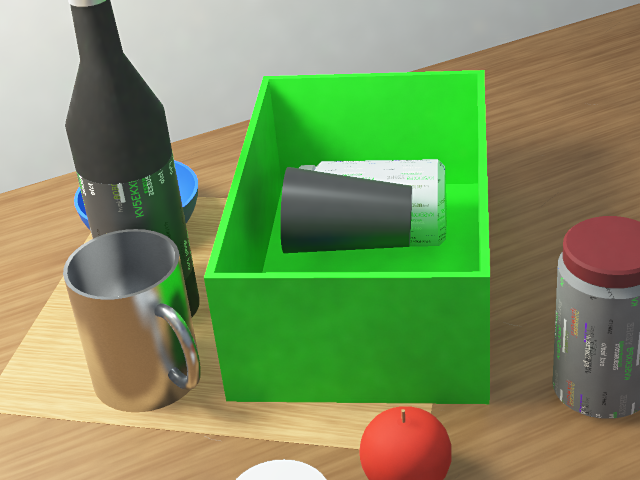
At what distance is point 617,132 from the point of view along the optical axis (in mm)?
1155

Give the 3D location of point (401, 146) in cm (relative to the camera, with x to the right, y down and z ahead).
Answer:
(7.6, -8.7, 108.0)

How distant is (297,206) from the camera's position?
0.918 m

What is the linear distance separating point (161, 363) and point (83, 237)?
0.260 metres

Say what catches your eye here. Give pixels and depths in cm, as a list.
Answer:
- cup (342, 212): 91.9 cm

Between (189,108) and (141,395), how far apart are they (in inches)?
23.97

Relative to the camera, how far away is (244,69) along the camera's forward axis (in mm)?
1421

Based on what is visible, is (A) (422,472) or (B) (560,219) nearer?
(A) (422,472)

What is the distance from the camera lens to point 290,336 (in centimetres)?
84.1

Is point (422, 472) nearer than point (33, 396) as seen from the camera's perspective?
Yes

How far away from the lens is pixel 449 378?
85.0 cm

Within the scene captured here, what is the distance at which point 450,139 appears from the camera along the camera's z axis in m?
1.070

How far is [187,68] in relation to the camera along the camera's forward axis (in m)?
1.387

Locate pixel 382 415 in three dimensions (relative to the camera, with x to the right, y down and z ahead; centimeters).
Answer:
(4.2, 11.9, 78.5)

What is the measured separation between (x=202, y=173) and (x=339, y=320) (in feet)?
1.237

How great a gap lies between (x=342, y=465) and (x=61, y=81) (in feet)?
2.245

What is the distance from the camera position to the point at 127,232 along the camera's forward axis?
0.888 meters

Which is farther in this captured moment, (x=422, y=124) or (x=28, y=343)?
(x=422, y=124)
